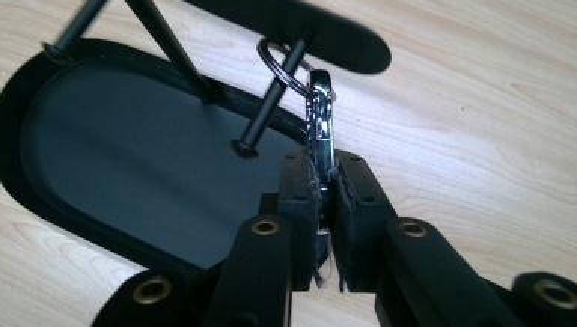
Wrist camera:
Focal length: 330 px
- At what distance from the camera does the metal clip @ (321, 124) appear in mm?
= 93
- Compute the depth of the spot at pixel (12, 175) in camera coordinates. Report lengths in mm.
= 285
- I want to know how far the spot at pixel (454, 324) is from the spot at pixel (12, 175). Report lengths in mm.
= 355
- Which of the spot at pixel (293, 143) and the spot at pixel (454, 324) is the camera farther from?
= spot at pixel (293, 143)
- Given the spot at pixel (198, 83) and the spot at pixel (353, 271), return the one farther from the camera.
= spot at pixel (198, 83)
